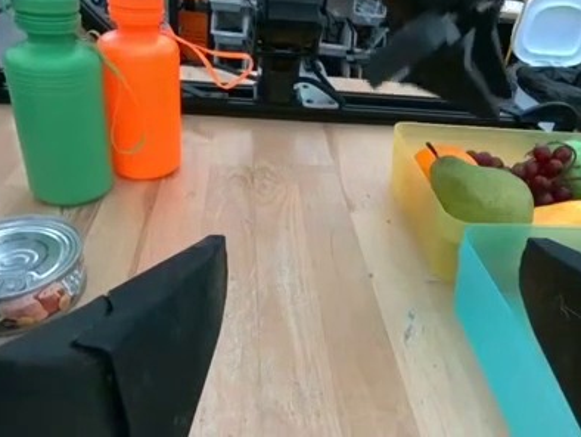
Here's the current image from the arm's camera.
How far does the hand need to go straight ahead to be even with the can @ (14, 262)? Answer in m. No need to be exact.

0.18 m

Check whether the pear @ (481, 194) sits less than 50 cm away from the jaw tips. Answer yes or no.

yes

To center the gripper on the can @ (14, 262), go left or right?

left

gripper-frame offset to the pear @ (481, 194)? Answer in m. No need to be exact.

0.11 m right, 0.09 m down and 0.26 m forward

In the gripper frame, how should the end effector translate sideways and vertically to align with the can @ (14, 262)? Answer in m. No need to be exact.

0.22 m left and 0.11 m down

